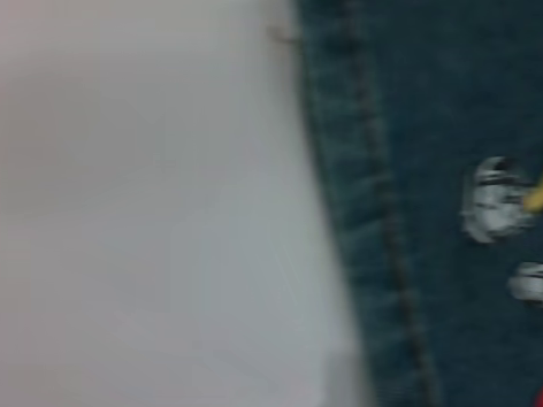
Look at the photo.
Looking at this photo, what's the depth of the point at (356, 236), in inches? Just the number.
8.1
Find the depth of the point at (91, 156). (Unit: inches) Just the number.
8.8
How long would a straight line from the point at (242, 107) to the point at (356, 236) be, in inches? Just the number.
2.1
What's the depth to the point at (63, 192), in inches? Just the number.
8.8
